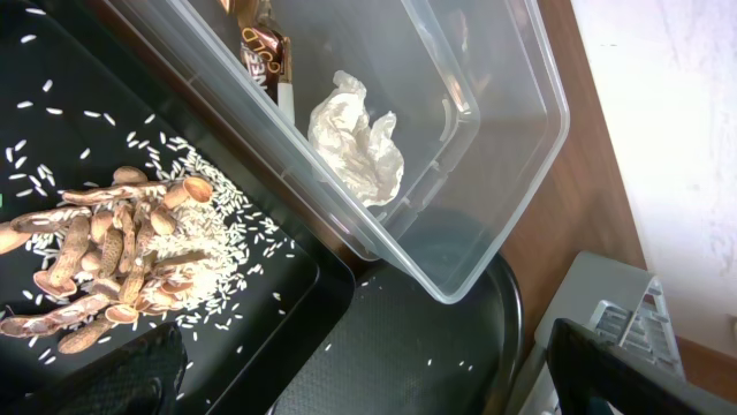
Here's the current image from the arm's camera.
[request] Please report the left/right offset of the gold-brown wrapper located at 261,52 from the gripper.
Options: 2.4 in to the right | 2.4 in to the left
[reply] 2.4 in to the left
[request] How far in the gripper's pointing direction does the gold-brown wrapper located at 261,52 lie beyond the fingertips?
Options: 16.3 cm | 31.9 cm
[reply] 16.3 cm
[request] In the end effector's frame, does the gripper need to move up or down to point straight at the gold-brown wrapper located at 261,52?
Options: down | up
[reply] up
